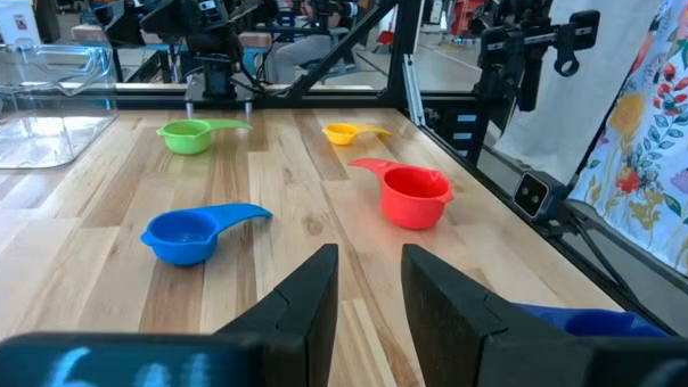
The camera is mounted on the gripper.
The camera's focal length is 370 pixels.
depth at point (216,70):
67.3 cm
point (330,142) distance from point (507,112):
53.1 cm
Distance (point (216,70), point (351,239)):
46.3 cm
